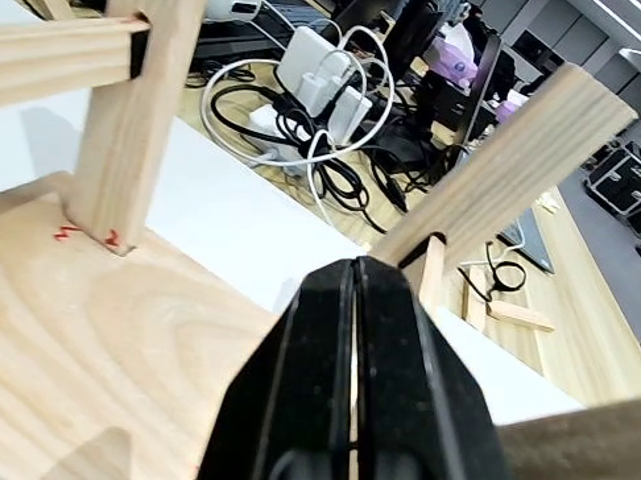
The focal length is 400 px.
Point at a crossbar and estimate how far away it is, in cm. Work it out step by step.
Position in the image: (13, 58)
Edge pixels: (37, 23), (42, 96)
Size in the image = sqrt((42 - 37)**2 + (96 - 23)**2) = 73 px
Physical size ~ 2.4 cm
Depth = focal length * physical size / size in the image = 400 * 2.4 / 73 = 13.2 cm
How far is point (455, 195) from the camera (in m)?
0.224
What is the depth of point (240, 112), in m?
0.473
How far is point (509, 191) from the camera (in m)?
0.217
